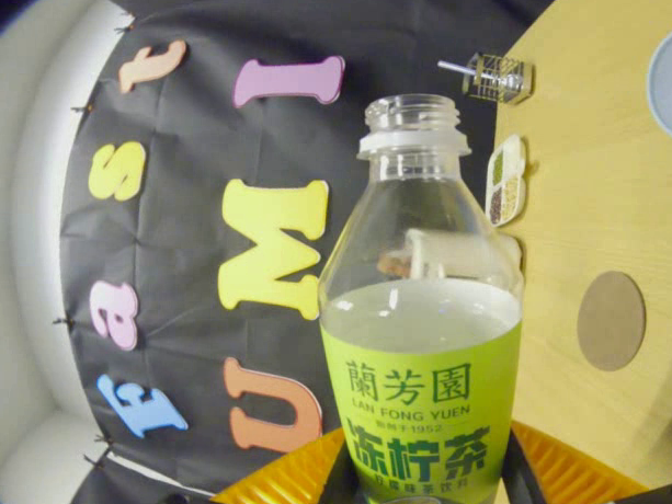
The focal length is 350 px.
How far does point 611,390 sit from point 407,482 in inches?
11.13

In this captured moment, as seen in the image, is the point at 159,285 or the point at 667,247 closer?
the point at 667,247

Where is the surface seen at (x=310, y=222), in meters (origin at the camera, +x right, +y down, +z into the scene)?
(-0.057, -0.073, 0.777)

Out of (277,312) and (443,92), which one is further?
(277,312)

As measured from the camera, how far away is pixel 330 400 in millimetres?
810

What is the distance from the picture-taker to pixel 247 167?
2.614 feet

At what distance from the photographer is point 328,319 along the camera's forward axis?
99 mm

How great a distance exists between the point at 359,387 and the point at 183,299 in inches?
34.96

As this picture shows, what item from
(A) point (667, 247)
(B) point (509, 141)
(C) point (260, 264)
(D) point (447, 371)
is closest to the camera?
(D) point (447, 371)

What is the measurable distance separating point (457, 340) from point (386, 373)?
0.070 feet

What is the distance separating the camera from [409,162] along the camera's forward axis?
100mm

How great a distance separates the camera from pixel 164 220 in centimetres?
86.0

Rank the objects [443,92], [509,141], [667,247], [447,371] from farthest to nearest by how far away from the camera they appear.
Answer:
[443,92]
[509,141]
[667,247]
[447,371]

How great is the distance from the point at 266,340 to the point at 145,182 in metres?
0.599

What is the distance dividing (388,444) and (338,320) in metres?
0.046

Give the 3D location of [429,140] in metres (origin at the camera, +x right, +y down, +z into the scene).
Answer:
(0.026, -0.038, 0.097)

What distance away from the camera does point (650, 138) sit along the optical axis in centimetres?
21.9

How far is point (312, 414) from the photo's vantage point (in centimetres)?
82.2

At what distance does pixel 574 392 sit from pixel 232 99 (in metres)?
0.956

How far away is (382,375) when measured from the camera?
87 millimetres

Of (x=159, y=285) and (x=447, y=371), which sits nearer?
(x=447, y=371)

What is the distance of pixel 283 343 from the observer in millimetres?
822

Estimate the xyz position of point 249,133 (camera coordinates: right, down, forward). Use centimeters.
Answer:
(-22.3, -32.3, 78.6)
